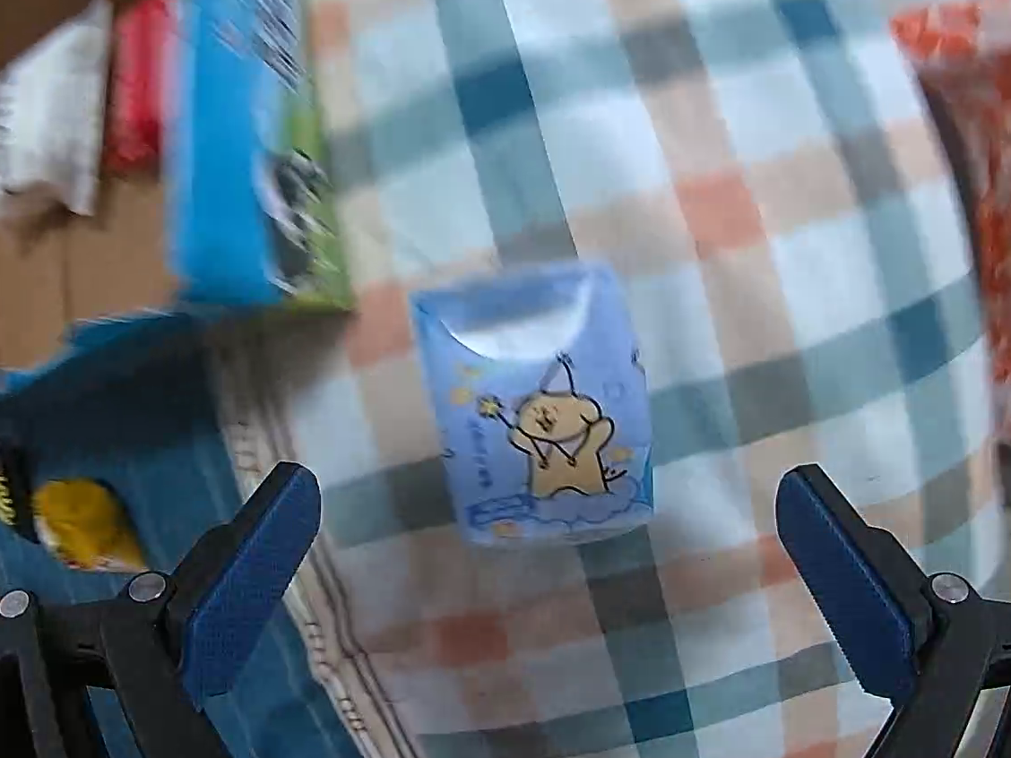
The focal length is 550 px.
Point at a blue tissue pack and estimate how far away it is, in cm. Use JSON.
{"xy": [532, 371], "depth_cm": 18.2}
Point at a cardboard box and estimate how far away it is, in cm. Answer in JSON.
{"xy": [219, 225], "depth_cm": 12.7}
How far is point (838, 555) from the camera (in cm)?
8.0
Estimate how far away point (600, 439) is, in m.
0.179
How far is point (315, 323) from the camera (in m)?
0.221
